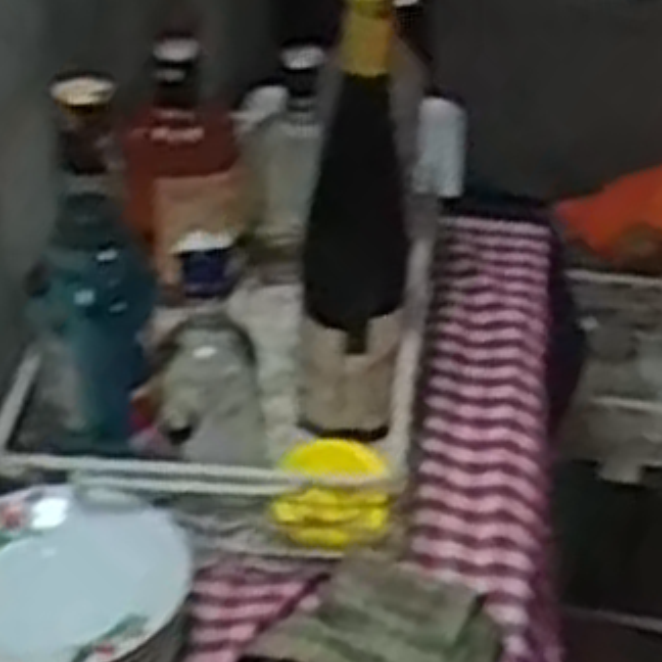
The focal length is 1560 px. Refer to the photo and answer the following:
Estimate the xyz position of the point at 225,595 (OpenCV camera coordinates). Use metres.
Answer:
(-0.064, 0.161, 0.960)

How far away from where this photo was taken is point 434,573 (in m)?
0.97

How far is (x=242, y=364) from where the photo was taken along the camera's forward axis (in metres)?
0.95

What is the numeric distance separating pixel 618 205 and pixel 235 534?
916 millimetres

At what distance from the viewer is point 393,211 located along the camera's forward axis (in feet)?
3.27

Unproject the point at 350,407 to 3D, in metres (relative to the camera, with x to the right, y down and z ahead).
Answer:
(0.013, 0.052, 1.068)

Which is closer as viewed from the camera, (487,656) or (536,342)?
(487,656)

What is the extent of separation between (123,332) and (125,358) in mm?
18

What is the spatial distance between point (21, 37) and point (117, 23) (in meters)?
0.23

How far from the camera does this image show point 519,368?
1142mm

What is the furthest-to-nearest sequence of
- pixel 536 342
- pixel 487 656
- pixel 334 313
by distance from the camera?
pixel 536 342, pixel 334 313, pixel 487 656

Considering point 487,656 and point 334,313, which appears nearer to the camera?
point 487,656

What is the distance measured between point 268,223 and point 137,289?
0.988 ft

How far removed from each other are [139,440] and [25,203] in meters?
0.19

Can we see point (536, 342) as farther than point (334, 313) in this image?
Yes

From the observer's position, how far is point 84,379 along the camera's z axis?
95.0cm

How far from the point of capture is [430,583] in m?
0.94

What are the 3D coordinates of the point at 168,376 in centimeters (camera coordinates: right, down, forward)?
(-9.7, 2.8, 95.8)

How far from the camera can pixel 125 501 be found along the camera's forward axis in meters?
0.93

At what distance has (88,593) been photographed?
88.3 cm

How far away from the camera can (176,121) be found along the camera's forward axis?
1.16 meters

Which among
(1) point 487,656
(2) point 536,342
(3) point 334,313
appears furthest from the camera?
(2) point 536,342

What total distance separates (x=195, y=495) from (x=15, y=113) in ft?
0.98
